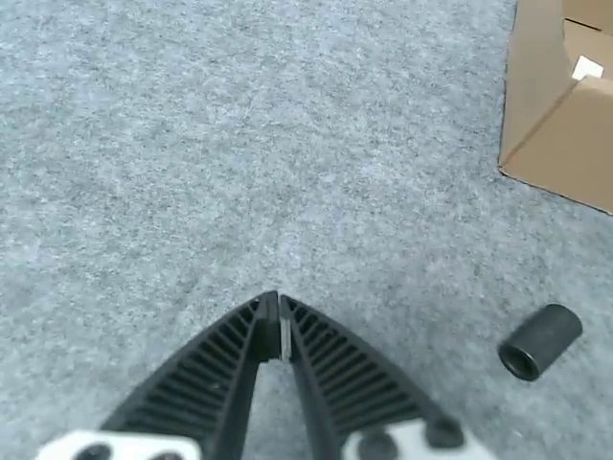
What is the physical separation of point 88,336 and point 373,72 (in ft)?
0.691

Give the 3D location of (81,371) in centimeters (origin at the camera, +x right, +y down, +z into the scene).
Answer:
(-8.1, 5.1, 15.8)

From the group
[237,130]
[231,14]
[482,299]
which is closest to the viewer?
[482,299]

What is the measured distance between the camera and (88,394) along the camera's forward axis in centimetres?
15.5

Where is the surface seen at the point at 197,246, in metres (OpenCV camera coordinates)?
(-0.047, 0.007, 0.190)

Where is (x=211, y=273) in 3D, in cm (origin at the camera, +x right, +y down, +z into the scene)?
(-4.0, 1.9, 18.5)

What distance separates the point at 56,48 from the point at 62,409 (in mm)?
185

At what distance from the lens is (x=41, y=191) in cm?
19.0

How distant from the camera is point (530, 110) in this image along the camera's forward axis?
22.4 centimetres

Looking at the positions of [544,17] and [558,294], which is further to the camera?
[544,17]

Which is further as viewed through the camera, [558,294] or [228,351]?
[558,294]

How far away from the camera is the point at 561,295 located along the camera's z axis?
0.211 meters

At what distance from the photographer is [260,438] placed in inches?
6.22

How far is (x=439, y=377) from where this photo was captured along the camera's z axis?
181 mm

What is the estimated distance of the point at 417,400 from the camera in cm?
8.2

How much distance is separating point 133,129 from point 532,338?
20.5 cm

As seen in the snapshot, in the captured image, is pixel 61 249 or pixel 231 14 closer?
pixel 61 249

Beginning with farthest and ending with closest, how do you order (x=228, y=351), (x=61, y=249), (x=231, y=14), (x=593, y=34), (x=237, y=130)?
(x=593, y=34), (x=231, y=14), (x=237, y=130), (x=61, y=249), (x=228, y=351)

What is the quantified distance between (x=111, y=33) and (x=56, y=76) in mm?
43

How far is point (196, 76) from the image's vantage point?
23.8cm

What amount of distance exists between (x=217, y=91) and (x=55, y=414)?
16.8cm

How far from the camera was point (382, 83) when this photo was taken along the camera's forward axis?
0.262 m

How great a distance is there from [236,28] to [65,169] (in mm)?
133
